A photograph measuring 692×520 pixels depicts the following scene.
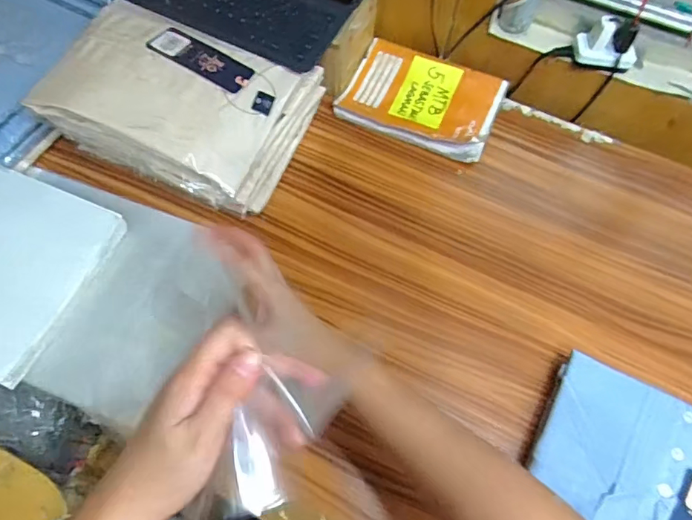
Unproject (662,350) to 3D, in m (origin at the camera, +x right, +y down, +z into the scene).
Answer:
(0.359, 0.102, 0.551)

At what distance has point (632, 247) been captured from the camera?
1.973 feet

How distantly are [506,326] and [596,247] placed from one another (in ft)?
0.541

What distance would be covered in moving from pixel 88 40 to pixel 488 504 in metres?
0.613

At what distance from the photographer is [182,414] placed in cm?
25.8

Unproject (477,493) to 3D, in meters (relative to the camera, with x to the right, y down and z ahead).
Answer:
(0.088, 0.156, 0.324)

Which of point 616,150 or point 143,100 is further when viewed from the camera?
point 616,150

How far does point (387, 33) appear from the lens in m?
0.720

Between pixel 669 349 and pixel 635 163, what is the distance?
245mm

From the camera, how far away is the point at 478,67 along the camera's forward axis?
695 millimetres

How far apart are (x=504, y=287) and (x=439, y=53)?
357 mm

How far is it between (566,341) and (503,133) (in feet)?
0.956

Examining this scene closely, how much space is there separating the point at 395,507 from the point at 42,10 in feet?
2.433

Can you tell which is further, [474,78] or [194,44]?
[474,78]

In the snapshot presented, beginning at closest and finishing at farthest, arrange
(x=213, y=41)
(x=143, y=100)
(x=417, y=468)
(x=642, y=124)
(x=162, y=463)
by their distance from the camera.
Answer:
(x=162, y=463) → (x=417, y=468) → (x=143, y=100) → (x=213, y=41) → (x=642, y=124)

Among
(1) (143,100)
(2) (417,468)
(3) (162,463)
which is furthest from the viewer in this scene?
(1) (143,100)

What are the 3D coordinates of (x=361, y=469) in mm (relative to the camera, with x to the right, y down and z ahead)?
(15, 207, 478)

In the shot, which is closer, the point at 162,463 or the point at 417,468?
the point at 162,463

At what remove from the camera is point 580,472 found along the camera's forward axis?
1.507 ft

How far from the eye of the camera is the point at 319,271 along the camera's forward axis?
1.894ft

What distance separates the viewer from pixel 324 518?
461 millimetres

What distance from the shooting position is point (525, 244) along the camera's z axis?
0.598 metres

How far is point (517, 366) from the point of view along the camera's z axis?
0.532m
